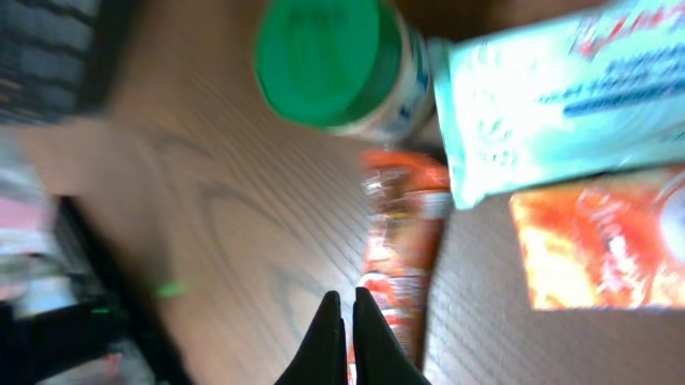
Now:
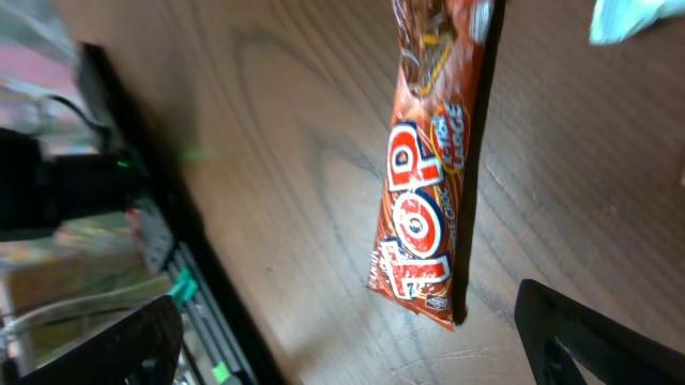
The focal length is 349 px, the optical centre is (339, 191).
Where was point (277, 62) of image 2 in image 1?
[240, 212]
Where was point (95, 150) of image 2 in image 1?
[73, 299]
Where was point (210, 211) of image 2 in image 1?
[189, 344]
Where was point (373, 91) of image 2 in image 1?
[319, 235]
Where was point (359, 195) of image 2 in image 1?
hidden
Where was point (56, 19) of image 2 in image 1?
[24, 164]
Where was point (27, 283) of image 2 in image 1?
out of view
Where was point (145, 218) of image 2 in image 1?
[123, 362]
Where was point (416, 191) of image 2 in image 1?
hidden
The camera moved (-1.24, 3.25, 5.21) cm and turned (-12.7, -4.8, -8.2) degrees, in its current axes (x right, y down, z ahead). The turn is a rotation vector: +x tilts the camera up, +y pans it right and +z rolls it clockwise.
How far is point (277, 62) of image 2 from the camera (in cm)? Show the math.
Match in image 1: (240, 212)
Lens distortion: small
With the camera's turn undone = (240, 212) rotated by (12.7, 4.8, 8.2) degrees = (273, 122)
Parallax in y = 122 - 62 = 60 px
Pixels from centre = 122 - 191 = -69 px
Depth = (focal length × move down - pixels from centre × move ahead) / parallax = (349 × 3.25 - (-69) × 5.21) / 60 = (1134.25 - (-359.49)) / 60 = 1493.74 / 60 = 24.9 cm
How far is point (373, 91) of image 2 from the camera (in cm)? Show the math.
Match in image 1: (319, 235)
Lens distortion: small
With the camera's turn undone = (319, 235) rotated by (12.7, 4.8, 8.2) degrees = (348, 156)
Parallax in y = 156 - 91 = 65 px
Pixels from centre = 156 - 191 = -35 px
Depth = (focal length × move down - pixels from centre × move ahead) / parallax = (349 × 3.25 - (-35) × 5.21) / 65 = (1134.25 - (-182.35)) / 65 = 1316.6 / 65 = 20.3 cm
